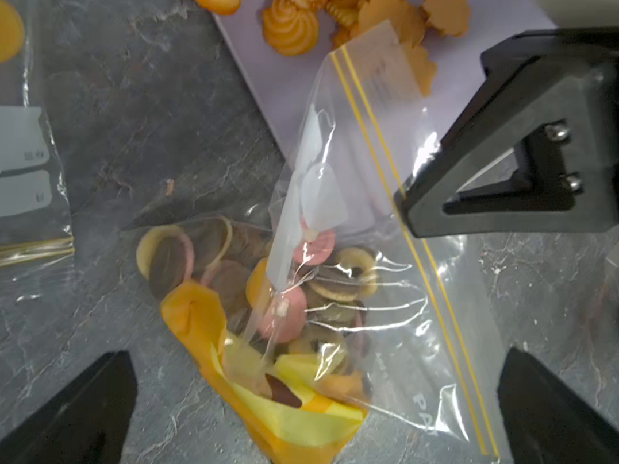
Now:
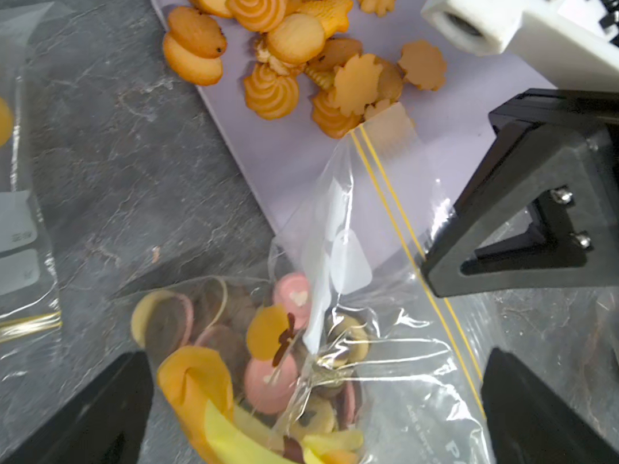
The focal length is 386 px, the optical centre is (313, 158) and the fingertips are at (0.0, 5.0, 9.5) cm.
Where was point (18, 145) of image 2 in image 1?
[29, 58]
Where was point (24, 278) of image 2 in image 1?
[36, 200]
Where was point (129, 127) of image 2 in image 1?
[141, 55]
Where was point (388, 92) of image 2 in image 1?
[411, 34]
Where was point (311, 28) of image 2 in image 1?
out of view
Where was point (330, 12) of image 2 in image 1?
out of view
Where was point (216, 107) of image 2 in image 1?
[234, 38]
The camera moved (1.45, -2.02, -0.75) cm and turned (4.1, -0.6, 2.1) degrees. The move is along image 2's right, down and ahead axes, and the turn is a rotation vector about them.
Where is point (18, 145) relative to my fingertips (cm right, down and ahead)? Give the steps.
Match in image 1: (29, 58)
Lens distortion: small, but non-square pixels can throw off triangulation
Depth ≈ 19.1 cm
Right of the camera = (x - centre x) * depth / focal length = (18 - 313) * 19.1 / 386 = -14.6 cm
Down from the camera = (y - centre y) * depth / focal length = (145 - 158) * 19.1 / 386 = -0.6 cm
From the fingertips = (right, down, depth) - fingertips = (-14.6, -0.6, 19.1) - (0.0, 5.0, 9.5) = (-14.6, -5.6, 9.6) cm
Would closing now pinch that exact spot? no
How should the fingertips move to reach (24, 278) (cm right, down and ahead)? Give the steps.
Match in image 1: (36, 200)
Lens distortion: small, but non-square pixels can throw off triangulation
Depth ≈ 19.9 cm
Right of the camera ≈ -15.0 cm
Down from the camera ≈ 5.8 cm
From the fingertips = (right, down, depth) - fingertips = (-15.0, 5.8, 19.9) - (0.0, 5.0, 9.5) = (-15.0, 0.8, 10.4) cm
Would closing now pinch that exact spot? no
